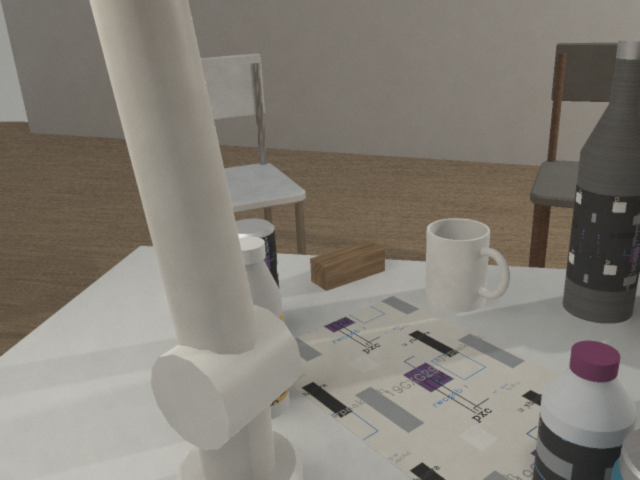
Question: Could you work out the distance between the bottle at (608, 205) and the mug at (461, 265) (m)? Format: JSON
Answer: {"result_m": 0.166}

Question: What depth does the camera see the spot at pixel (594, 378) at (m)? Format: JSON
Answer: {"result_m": 0.401}

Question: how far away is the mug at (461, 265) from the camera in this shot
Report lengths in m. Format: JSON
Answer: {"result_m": 0.709}

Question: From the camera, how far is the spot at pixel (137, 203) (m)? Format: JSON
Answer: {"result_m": 3.385}

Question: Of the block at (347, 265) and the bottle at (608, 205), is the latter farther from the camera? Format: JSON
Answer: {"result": false}

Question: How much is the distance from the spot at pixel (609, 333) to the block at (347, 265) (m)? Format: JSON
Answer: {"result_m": 0.317}

